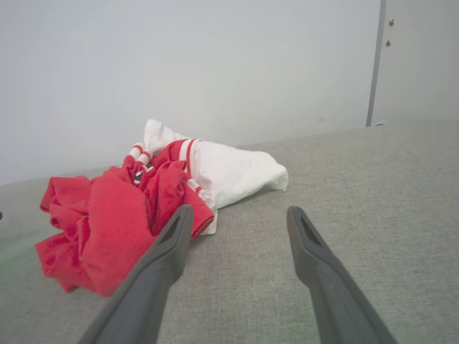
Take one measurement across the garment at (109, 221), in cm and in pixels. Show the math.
Real size ≈ 13.2 cm
Edges: (40, 257), (191, 179)
Size in the image = √((191 - 40)² + (257 - 179)²) = 170 px
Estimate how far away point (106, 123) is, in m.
0.513
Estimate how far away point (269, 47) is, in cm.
43.3
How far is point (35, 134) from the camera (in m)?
0.527
